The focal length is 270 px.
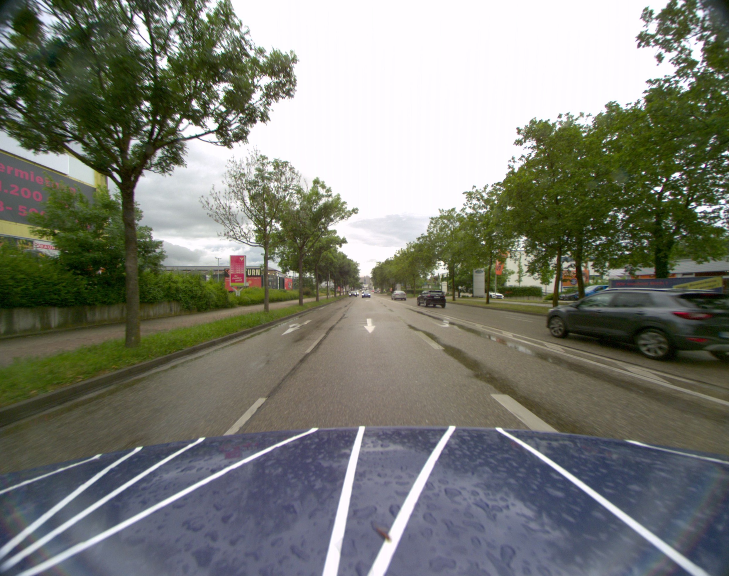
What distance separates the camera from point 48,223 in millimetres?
10463

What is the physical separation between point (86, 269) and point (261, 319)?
7.20m

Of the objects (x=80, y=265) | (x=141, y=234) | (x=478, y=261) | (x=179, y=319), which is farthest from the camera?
(x=478, y=261)

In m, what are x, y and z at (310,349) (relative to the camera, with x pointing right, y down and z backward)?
(-1.57, 1.78, -7.68)

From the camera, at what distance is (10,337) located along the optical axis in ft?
27.8

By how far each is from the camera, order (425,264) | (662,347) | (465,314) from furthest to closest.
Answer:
(425,264)
(465,314)
(662,347)

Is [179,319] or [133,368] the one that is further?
[179,319]

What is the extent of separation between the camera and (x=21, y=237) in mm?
16742

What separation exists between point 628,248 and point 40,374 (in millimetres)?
31337

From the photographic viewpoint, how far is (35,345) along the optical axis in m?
7.86

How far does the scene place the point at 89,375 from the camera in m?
4.94

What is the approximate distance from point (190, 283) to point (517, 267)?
5889 cm

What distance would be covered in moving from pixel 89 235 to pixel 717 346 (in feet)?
65.0

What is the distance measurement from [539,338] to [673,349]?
3706 millimetres

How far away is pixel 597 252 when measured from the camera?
21.8m

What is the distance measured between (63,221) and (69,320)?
160 inches

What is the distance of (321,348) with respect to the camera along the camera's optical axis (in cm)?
776

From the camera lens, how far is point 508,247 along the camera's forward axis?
27.0m

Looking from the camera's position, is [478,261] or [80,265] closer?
[80,265]

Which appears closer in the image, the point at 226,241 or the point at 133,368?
the point at 133,368

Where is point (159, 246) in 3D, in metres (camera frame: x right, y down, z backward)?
(-9.68, -1.93, -12.58)

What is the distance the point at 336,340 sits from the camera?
8859 mm

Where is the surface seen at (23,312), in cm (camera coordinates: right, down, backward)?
(-1136, 83, -880)
